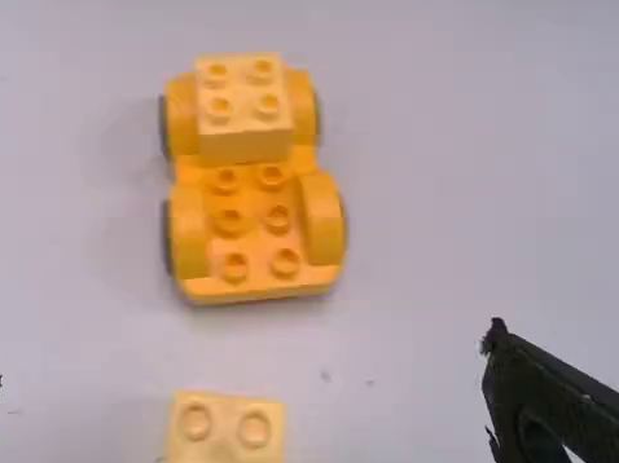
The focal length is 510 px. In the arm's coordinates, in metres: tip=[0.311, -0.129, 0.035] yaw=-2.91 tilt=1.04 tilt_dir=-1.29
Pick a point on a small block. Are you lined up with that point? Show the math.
Small block: pixel (225, 441)
Where the gripper would land, going straight down: (253, 408)
Gap right in the picture ≈ -0.007 m
Gap up in the picture ≈ -0.009 m
Picture right, in the arm's axes = (cos(yaw), sin(yaw)) = (cos(-2.91), sin(-2.91)) = (-0.973, -0.230)
Picture up, in the arm's axes = (-sin(yaw), cos(yaw)) = (0.230, -0.973)
Move = gap right × picture right + gap up × picture up = -0.007 × (-0.973, -0.230) + (-0.009) × (0.230, -0.973) = (0.005, 0.010) m
Target = tip + move = (0.311, -0.129) + (0.005, 0.010) = (0.316, -0.119) m
Distance to move = √(0.005² + 0.010²) = 0.011 m
Lined up (within 0.02 m)? 0.011 < 0.02, so yes
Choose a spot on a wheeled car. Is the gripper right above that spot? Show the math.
Wheeled car: pixel (251, 177)
Where the gripper would land, going straight down: (253, 408)
Gap right in the picture ≈ 0.001 m
Gap up in the picture ≈ 0.075 m
Picture right, in the arm's axes = (cos(yaw), sin(yaw)) = (cos(-2.91), sin(-2.91)) = (-0.973, -0.230)
Picture up, in the arm's axes = (-sin(yaw), cos(yaw)) = (0.230, -0.973)
Move = gap right × picture right + gap up × picture up = 0.001 × (-0.973, -0.230) + 0.075 × (0.230, -0.973) = (0.016, -0.073) m
Target = tip + move = (0.311, -0.129) + (0.016, -0.073) = (0.327, -0.202) m
Distance to move = √(0.016² + (-0.073)²) = 0.075 m
Lined up (within 0.02 m)? 0.075 ≥ 0.02, so no
